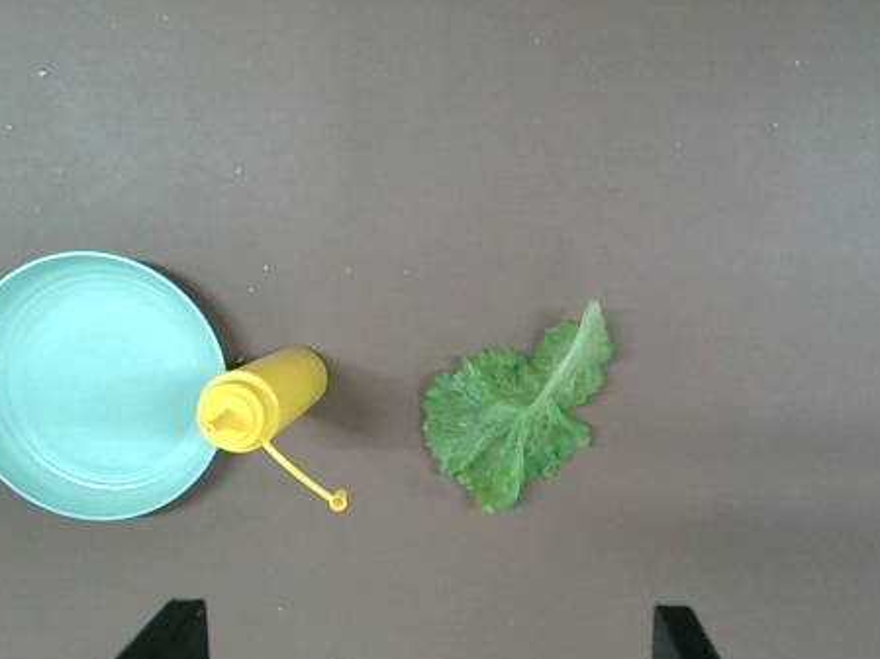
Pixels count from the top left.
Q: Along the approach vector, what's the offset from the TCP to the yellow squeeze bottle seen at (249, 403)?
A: Roughly 26.0 cm.
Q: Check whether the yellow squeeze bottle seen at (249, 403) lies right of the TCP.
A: No.
